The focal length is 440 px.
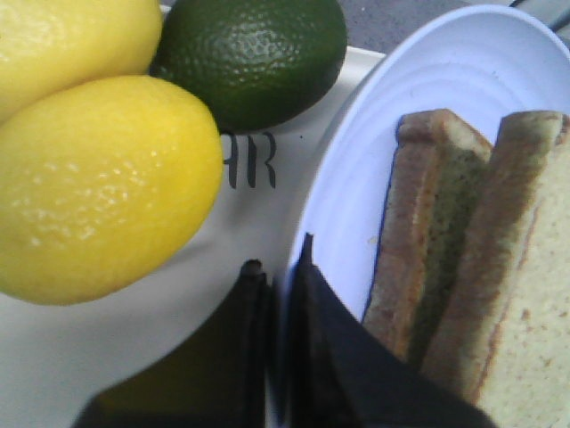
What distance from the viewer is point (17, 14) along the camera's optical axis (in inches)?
4.52

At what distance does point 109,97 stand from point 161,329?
83mm

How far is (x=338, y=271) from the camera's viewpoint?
0.550 feet

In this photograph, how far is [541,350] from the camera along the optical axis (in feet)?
0.50

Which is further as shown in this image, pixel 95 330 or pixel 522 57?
pixel 522 57

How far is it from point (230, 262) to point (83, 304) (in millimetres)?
58

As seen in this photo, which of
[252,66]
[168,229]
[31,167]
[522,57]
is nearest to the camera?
[31,167]

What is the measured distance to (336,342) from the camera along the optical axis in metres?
0.08

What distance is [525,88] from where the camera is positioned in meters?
0.20

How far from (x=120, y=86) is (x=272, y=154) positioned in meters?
0.10

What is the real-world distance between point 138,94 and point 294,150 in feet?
0.38

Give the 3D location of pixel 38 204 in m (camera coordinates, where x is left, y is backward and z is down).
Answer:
(0.061, -0.109, 0.003)

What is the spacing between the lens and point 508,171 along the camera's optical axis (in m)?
0.14

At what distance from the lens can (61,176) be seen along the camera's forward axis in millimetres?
112

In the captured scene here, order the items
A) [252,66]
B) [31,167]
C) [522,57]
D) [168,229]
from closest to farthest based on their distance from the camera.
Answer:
1. [31,167]
2. [168,229]
3. [252,66]
4. [522,57]

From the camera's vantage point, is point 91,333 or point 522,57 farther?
point 522,57

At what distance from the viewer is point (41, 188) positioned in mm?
109

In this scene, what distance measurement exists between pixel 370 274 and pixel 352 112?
80 millimetres

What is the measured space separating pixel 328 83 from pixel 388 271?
85 millimetres

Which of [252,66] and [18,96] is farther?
[252,66]

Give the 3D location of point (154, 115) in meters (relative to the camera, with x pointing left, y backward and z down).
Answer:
(0.038, -0.126, -0.023)

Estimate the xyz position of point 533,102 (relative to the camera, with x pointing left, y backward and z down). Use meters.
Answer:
(-0.117, -0.209, -0.044)

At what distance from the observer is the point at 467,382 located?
141 millimetres
